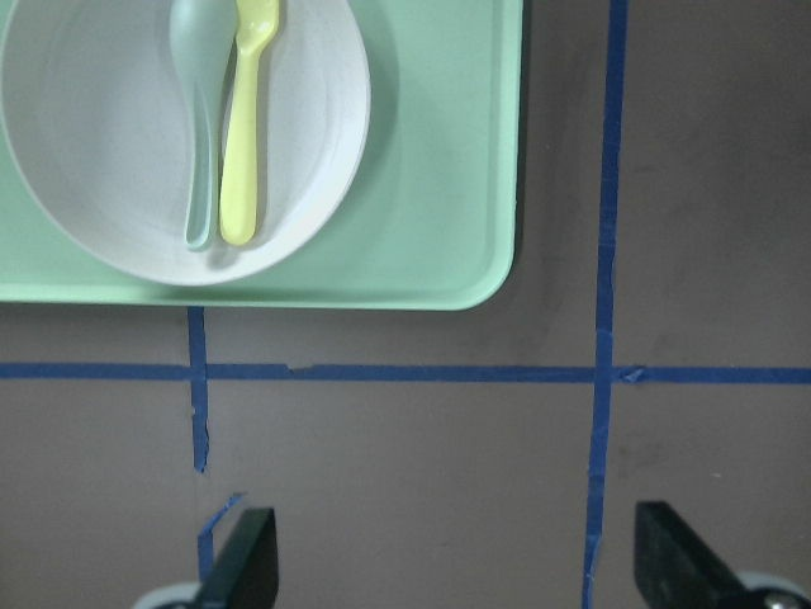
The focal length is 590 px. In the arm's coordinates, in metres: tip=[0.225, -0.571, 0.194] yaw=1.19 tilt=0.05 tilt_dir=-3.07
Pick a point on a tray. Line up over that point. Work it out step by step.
Tray: at (421, 235)
Where the gripper would land: (437, 382)
Offset right in the image: about -0.008 m
Offset up in the image: about 0.088 m
Image right, in the arm's axes = (cos(yaw), sin(yaw)) = (cos(1.19), sin(1.19)) = (0.372, 0.928)
Image up, in the arm's axes = (-sin(yaw), cos(yaw)) = (-0.928, 0.372)
Move = offset right * image right + offset up * image up = -0.008 * (0.372, 0.928) + 0.088 * (-0.928, 0.372) = (-0.085, 0.025) m
Goal = tip + move = (0.225, -0.571) + (-0.085, 0.025) = (0.140, -0.546) m
Length of the move = sqrt((-0.085)^2 + 0.025^2) = 0.089 m
Lined up before moving (within 0.02 m)? 0.089 >= 0.02, so no
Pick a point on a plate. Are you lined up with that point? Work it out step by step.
Plate: at (91, 100)
Where the gripper would land: (437, 382)
Offset right in the image: about -0.193 m
Offset up in the image: about 0.167 m
Image right, in the arm's axes = (cos(yaw), sin(yaw)) = (cos(1.19), sin(1.19)) = (0.372, 0.928)
Image up, in the arm's axes = (-sin(yaw), cos(yaw)) = (-0.928, 0.372)
Move = offset right * image right + offset up * image up = -0.193 * (0.372, 0.928) + 0.167 * (-0.928, 0.372) = (-0.227, -0.117) m
Goal = tip + move = (0.225, -0.571) + (-0.227, -0.117) = (-0.002, -0.688) m
Length of the move = sqrt((-0.227)^2 + (-0.117)^2) = 0.255 m
Lined up (within 0.02 m)? 0.255 >= 0.02, so no
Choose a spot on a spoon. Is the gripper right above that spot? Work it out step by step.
Spoon: at (200, 24)
Where the gripper would land: (437, 382)
Offset right in the image: about -0.124 m
Offset up in the image: about 0.201 m
Image right, in the arm's axes = (cos(yaw), sin(yaw)) = (cos(1.19), sin(1.19)) = (0.372, 0.928)
Image up, in the arm's axes = (-sin(yaw), cos(yaw)) = (-0.928, 0.372)
Move = offset right * image right + offset up * image up = -0.124 * (0.372, 0.928) + 0.201 * (-0.928, 0.372) = (-0.233, -0.040) m
Goal = tip + move = (0.225, -0.571) + (-0.233, -0.040) = (-0.008, -0.611) m
Length of the move = sqrt((-0.233)^2 + (-0.040)^2) = 0.236 m
Lined up (within 0.02 m)? 0.236 >= 0.02, so no
